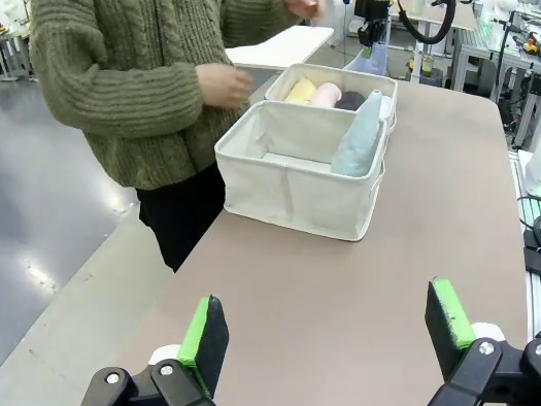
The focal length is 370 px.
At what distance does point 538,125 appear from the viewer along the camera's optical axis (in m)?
2.105

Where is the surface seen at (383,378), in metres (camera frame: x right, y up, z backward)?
(0.155, -0.245, -0.464)

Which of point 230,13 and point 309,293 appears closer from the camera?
point 309,293

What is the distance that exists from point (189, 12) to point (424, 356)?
28.44 inches

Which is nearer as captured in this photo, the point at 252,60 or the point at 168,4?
the point at 168,4

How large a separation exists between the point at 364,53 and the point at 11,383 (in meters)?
1.900

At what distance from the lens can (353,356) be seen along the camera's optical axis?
49.5 centimetres

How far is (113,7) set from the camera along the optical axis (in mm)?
538

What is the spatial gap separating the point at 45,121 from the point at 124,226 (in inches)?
76.08

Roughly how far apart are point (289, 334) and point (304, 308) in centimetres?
5.1

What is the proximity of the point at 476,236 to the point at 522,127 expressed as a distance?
2.260 metres

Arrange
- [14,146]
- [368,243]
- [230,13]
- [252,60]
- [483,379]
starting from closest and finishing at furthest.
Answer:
[483,379] < [368,243] < [230,13] < [252,60] < [14,146]

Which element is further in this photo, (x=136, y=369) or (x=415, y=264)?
(x=415, y=264)

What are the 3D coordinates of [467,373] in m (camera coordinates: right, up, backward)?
(0.051, -0.046, -0.082)

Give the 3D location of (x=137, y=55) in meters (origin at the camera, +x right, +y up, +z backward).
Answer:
(-0.242, 0.264, -0.609)

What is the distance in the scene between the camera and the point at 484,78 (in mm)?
2846

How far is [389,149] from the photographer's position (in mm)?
857

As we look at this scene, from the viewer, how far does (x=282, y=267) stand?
2.042ft

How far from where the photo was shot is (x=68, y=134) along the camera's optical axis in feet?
9.213

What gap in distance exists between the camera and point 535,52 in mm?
1959

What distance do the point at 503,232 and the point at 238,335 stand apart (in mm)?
538

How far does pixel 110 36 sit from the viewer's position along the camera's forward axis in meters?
0.571

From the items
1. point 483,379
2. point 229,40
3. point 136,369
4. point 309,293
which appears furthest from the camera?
point 229,40
